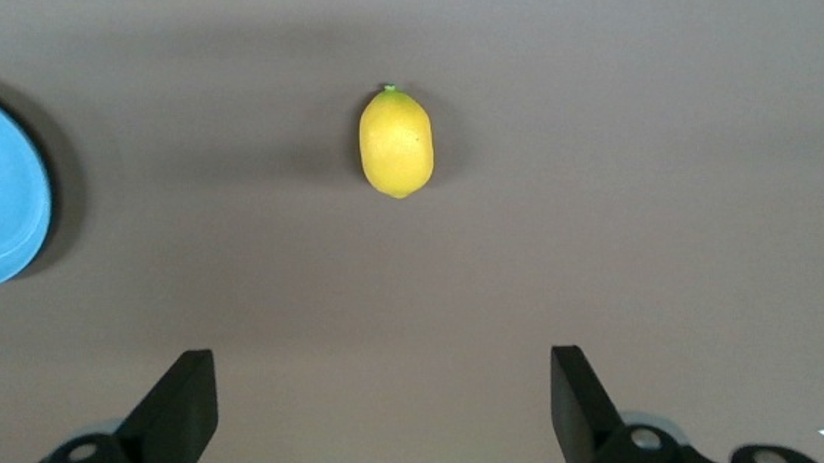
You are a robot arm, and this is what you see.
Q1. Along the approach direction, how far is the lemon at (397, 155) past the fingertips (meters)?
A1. 0.288 meters forward.

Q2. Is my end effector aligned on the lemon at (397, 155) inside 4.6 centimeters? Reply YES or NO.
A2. YES.

